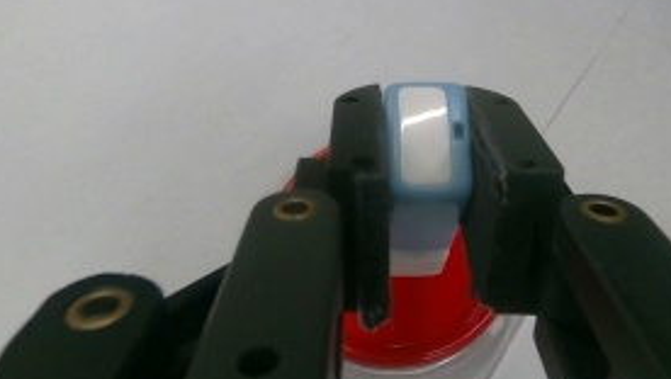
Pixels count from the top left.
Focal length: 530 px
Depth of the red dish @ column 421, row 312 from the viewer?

approx. 5.9 in

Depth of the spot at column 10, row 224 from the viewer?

approx. 7.1 in

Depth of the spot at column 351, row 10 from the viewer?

approx. 8.7 in

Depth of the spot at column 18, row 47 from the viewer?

approx. 8.5 in

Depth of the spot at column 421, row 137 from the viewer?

approx. 4.1 in

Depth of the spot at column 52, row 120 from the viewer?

approx. 7.8 in

